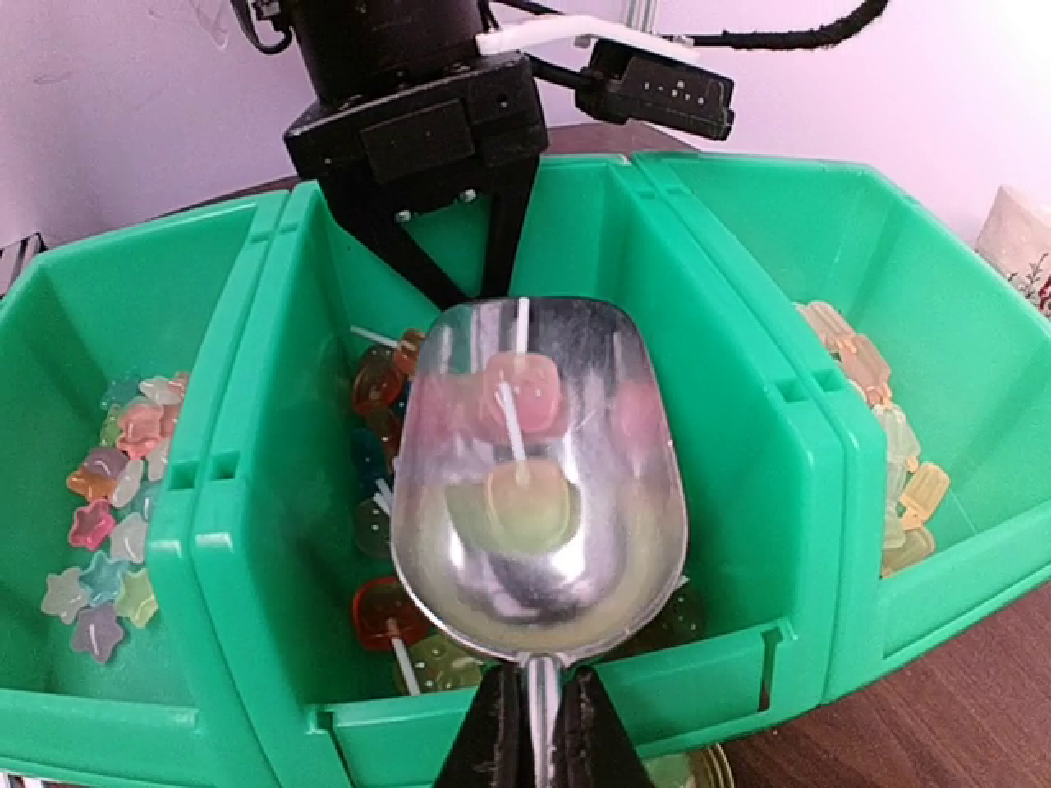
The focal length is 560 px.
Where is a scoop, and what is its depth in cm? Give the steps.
Position in the image: (537, 517)
Edges: (391, 543), (685, 543)
Size in pixels = 685 − 391 = 294 px
Physical size ≈ 5.5 cm
Depth = focal length × physical size / size in pixels = 560 × 5.5 / 294 = 10.5 cm
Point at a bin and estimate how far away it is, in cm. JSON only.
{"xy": [151, 299], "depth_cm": 18.0}
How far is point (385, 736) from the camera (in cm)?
9.0
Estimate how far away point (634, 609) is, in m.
0.093
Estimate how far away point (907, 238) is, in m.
0.189
